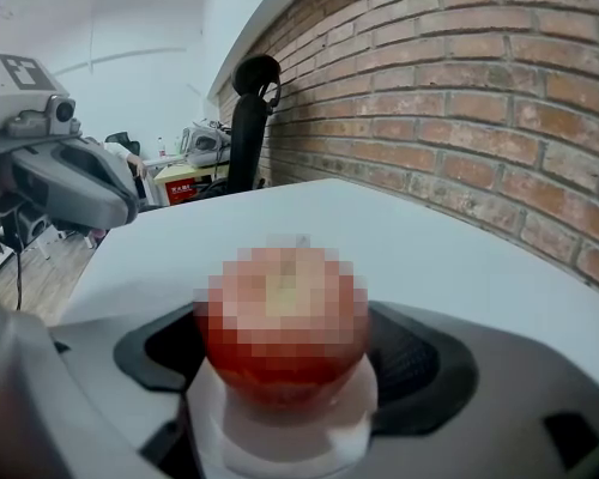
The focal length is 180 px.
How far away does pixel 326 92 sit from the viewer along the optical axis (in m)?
0.47

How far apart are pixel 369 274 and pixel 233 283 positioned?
0.17 meters

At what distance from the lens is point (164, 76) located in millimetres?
1256

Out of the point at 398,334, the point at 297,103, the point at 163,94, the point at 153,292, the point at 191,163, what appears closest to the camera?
the point at 398,334

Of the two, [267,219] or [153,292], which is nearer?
[153,292]

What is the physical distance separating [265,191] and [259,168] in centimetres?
77.7

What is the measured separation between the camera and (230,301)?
0.07 metres

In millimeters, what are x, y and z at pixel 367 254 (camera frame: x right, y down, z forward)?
(89, 21, 232)

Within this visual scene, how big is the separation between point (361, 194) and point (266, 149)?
0.74 metres

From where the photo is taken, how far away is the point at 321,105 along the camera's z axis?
504 mm

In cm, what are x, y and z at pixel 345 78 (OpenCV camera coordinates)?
(13.7, -45.4, 38.9)

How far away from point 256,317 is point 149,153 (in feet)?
8.30

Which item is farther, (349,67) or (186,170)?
(186,170)

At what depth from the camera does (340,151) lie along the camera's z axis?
1.671 feet

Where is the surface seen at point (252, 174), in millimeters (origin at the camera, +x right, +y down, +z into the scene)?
(-168, -229, 597)

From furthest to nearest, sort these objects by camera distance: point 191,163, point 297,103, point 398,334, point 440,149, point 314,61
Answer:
point 191,163 > point 297,103 > point 314,61 > point 440,149 > point 398,334

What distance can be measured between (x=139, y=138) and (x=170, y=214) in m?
2.23

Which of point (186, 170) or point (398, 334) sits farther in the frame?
point (186, 170)

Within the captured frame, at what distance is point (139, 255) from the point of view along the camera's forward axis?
20.8 centimetres

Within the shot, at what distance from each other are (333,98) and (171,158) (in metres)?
1.65

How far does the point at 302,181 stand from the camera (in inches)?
29.03

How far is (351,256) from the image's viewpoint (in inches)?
8.97

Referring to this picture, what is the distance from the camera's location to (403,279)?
191 mm
